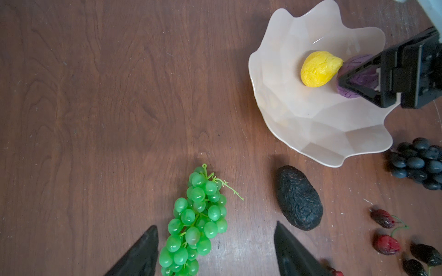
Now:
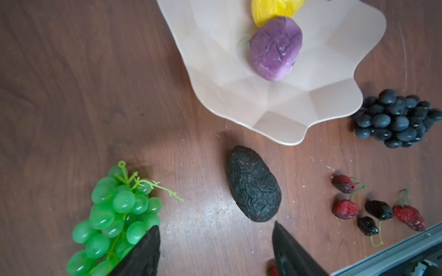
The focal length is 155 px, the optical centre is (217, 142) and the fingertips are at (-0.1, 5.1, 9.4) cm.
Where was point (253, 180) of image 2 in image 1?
[300, 191]
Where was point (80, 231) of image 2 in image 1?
[180, 203]
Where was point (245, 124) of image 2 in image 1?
[295, 148]
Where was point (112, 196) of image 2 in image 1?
[204, 182]
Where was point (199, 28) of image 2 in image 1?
[264, 84]
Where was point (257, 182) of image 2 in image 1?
[303, 193]
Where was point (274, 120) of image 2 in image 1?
[317, 149]
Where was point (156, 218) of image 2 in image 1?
[224, 208]
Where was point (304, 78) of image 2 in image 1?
[340, 122]
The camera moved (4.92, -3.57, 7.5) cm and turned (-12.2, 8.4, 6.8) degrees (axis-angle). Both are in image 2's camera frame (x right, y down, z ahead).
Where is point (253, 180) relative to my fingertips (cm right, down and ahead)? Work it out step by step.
In image 1: (300, 191)
Lens distortion: small
Without the rotation = (300, 191) rotated by (12.2, -8.4, -6.8) degrees = (273, 147)
Shift in y = 147 - 180 = -33 px
Pixels from centre = 147 - 142 = 5 px
Depth = (focal length * move down - pixels from centre * move ahead) / shift = (155 * (-3.57) - 5 * 7.5) / (-33) = (-553.35 - 37.5) / (-33) = -590.85 / (-33) = 17.9 cm
Right of the camera ~ 4.1 cm
Down from the camera ~ 4.1 cm
Offset = (right, down, depth) - fingertips = (4.1, 4.1, 17.9) - (-0.1, 5.1, 9.4) = (4.2, -1.0, 8.5) cm
Between the fingers? no
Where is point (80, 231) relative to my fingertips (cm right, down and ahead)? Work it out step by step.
In image 1: (180, 203)
Lens distortion: small
Without the rotation = (180, 203) rotated by (12.2, -8.4, -6.8) degrees = (164, 174)
Shift in x = 164 - 80 = 84 px
Pixels from centre = 164 - 217 = -53 px
Depth = (focal length * move right - pixels from centre * move ahead) / shift = (155 * 4.92 - (-53) * 7.5) / 84 = (762.6 - (-397.5)) / 84 = 1160.1 / 84 = 13.8 cm
Right of the camera ~ -12.2 cm
Down from the camera ~ 7.4 cm
Offset = (right, down, depth) - fingertips = (-12.2, 7.4, 13.8) - (-0.1, 5.1, 9.4) = (-12.1, 2.3, 4.4) cm
Between the fingers? no
